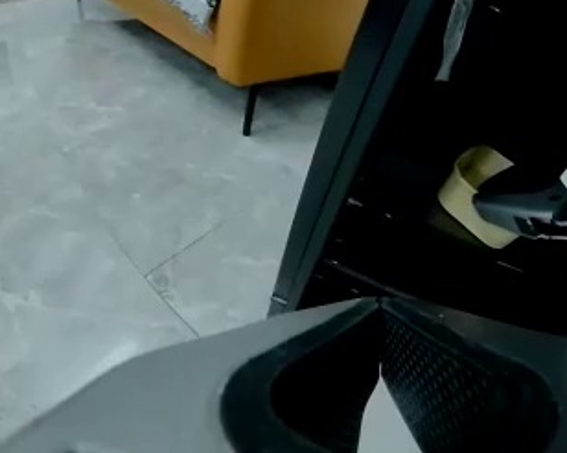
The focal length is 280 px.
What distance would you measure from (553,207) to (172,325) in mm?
470

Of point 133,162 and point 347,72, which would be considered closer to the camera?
point 347,72

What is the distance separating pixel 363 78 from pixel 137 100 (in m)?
0.794

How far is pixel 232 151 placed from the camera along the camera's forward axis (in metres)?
0.669

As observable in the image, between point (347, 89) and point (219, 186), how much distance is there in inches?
18.75

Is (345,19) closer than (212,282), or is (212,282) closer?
(212,282)

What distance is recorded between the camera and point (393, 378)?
99 millimetres

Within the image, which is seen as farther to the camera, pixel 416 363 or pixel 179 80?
pixel 179 80

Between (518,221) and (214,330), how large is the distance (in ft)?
1.342

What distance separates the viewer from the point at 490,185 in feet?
0.676

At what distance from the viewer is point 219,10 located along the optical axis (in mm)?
473

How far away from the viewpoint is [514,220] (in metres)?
0.175

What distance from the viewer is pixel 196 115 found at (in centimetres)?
73.7

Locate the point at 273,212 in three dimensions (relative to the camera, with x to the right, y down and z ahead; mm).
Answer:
(-21, -27, 576)

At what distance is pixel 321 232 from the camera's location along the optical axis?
0.763ft

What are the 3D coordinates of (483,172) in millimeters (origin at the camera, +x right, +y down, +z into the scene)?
(274, -67, 313)

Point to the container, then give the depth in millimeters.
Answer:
[475, 197], 216 millimeters

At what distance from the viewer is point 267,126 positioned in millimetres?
766
